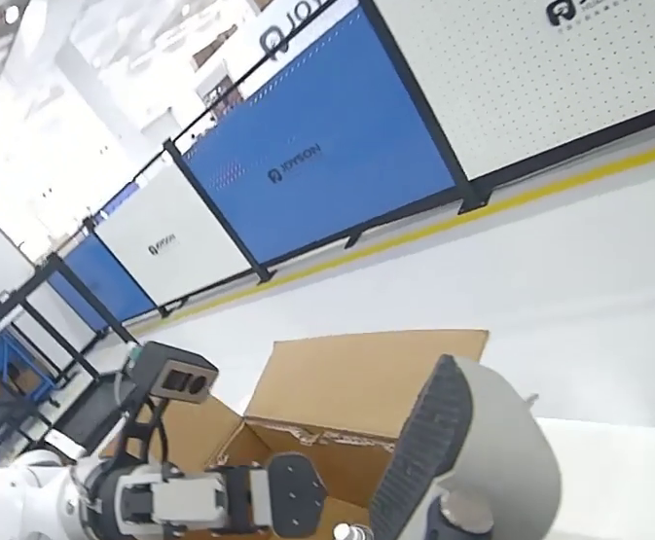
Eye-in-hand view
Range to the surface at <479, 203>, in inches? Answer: 101.7 in.
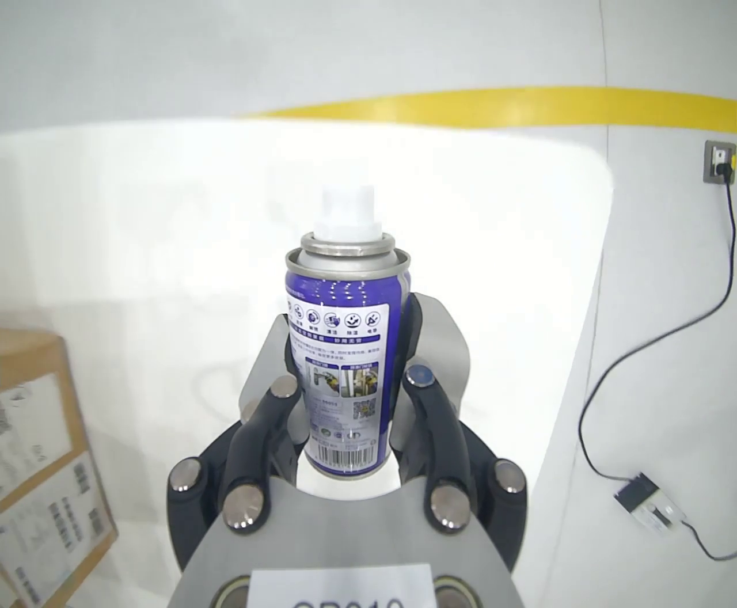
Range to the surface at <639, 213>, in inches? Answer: 26.2 in.
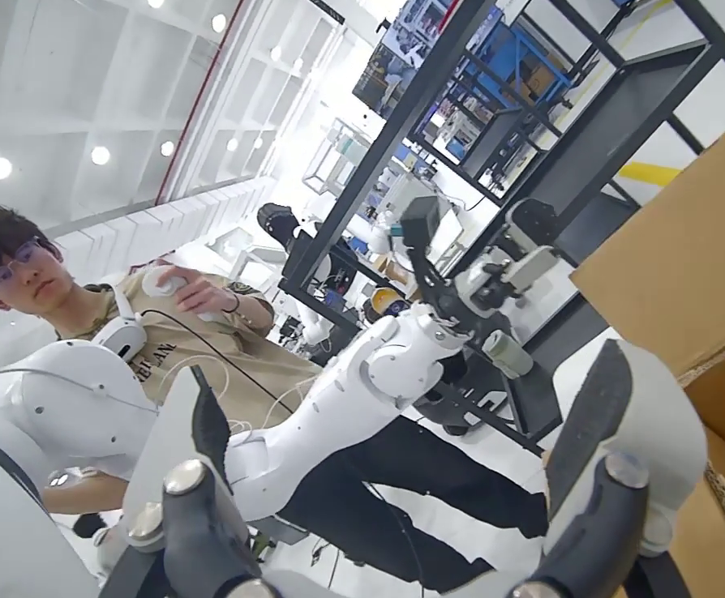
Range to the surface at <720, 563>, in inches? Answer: 6.7 in.
